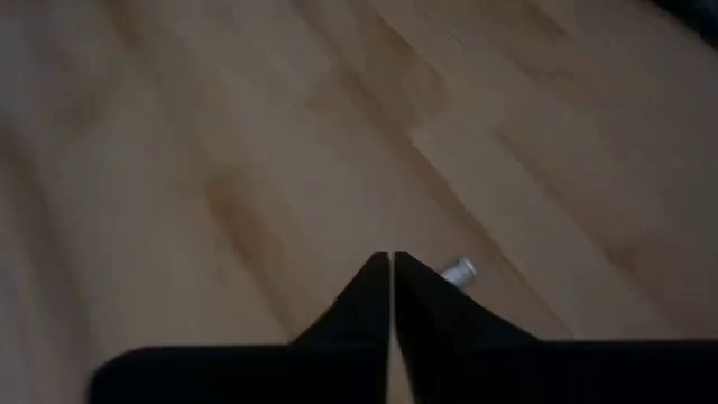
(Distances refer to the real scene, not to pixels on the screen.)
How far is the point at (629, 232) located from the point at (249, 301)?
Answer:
~9.2 inches
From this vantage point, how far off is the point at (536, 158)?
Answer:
~9.1 inches
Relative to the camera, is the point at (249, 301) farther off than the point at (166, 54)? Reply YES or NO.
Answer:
NO
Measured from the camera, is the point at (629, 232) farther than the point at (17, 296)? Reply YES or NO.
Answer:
NO
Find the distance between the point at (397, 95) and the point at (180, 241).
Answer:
~7.3 inches
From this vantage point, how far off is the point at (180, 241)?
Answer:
~9.9 inches
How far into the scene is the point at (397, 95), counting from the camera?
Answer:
~10.3 inches
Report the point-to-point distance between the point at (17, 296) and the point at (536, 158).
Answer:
~14.7 inches
